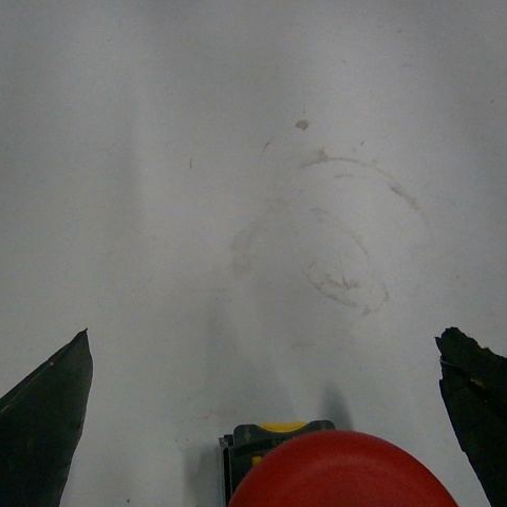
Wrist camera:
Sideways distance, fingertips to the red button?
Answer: right 7 mm
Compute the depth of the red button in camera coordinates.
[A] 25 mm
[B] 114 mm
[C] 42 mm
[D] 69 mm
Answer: D
